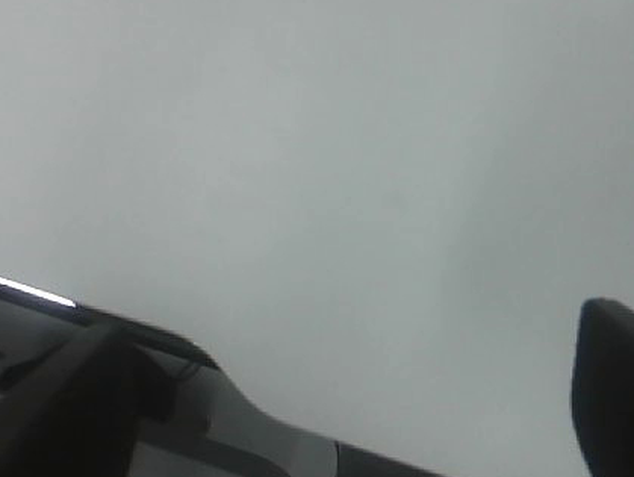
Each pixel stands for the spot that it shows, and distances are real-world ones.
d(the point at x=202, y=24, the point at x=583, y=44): 16.8cm.
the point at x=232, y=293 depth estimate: 34.7cm.
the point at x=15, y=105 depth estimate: 35.4cm.
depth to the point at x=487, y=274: 33.0cm.
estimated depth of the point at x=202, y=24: 33.8cm.
